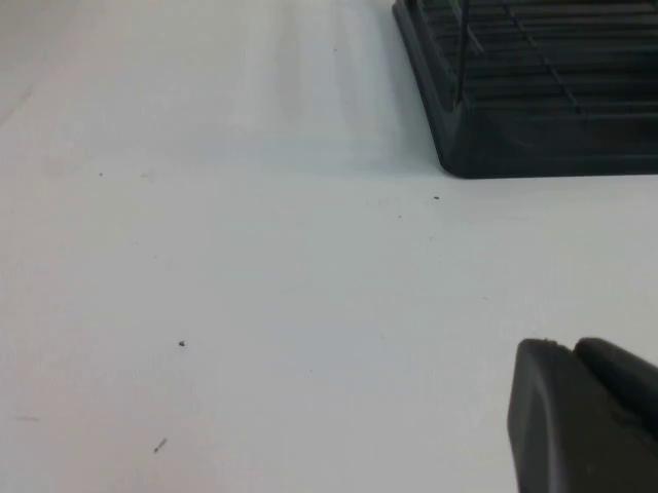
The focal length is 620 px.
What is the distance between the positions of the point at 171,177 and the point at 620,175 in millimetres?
281

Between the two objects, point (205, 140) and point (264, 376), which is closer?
point (264, 376)

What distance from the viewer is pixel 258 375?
0.29 metres

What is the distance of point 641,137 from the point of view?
392 millimetres

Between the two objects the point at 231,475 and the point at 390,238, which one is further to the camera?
the point at 390,238

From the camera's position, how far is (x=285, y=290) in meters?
0.33

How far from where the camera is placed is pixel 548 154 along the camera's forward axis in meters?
0.39

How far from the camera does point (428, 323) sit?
312 millimetres

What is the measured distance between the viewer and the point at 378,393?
0.28m

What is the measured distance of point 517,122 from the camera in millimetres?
376

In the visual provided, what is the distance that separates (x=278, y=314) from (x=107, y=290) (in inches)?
3.56

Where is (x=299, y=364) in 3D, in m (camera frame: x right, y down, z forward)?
(-0.015, 0.052, 0.293)

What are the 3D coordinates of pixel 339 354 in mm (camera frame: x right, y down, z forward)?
(4, 49, 298)

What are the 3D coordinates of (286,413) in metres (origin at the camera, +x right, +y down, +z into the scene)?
(-0.020, 0.071, 0.275)

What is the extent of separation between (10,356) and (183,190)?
0.451 feet

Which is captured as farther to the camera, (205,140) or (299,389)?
(205,140)

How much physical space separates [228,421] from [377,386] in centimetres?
6.8

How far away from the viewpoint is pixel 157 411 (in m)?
0.27

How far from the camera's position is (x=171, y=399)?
10.99 inches

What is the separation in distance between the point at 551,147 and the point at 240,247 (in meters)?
0.20

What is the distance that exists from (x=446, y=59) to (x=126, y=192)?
8.83 inches
